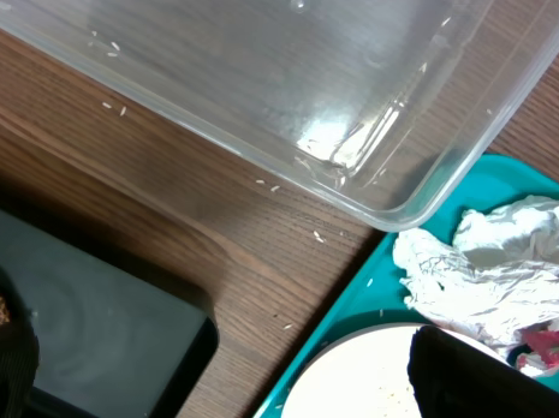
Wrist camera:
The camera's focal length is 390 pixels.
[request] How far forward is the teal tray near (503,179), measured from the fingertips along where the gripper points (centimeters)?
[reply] About 17.5cm
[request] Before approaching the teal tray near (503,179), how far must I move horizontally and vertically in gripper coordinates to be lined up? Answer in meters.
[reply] Right 0.191m / down 0.030m
